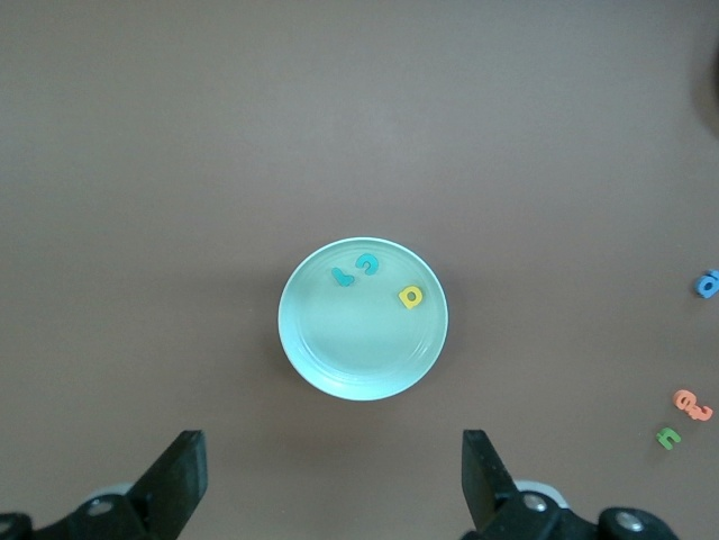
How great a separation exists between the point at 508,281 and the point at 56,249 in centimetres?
53.8

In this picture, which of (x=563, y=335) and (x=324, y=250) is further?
(x=563, y=335)

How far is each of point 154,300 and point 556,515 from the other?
0.52 m

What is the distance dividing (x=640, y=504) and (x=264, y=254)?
602 mm

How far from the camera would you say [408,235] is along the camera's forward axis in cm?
51.6

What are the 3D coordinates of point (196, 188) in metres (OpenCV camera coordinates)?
(-0.191, -0.099, 0.496)

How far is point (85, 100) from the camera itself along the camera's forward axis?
0.48 m

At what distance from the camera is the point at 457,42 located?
18.67 inches

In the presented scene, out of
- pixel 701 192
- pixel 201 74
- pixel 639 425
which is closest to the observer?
pixel 201 74

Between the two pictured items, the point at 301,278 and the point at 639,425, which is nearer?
the point at 301,278

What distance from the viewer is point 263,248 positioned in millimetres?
512

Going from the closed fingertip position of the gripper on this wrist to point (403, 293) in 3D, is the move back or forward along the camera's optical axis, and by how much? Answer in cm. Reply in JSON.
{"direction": "forward", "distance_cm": 35.7}

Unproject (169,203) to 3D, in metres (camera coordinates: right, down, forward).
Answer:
(-0.223, -0.083, 0.499)

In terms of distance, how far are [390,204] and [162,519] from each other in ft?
1.40

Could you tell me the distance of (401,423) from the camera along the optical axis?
559 mm

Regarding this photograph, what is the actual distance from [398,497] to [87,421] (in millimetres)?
413

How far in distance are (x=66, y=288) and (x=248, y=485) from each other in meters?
0.33

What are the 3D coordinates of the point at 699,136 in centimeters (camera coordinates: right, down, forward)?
(39.1, -16.1, 50.2)

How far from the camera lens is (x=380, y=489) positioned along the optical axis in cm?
57.5

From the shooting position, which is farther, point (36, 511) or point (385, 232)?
point (36, 511)

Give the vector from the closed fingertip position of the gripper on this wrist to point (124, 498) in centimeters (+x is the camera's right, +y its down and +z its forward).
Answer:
(-4.8, -0.8, -5.9)

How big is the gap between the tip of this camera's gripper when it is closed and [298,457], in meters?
0.44

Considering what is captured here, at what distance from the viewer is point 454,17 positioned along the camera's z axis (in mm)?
469

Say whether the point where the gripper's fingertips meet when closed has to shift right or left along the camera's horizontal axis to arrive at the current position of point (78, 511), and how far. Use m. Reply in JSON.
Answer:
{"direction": "left", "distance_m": 0.058}

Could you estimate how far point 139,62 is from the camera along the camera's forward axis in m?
0.47

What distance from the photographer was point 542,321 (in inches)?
21.21

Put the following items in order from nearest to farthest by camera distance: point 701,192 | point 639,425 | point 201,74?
point 201,74
point 701,192
point 639,425
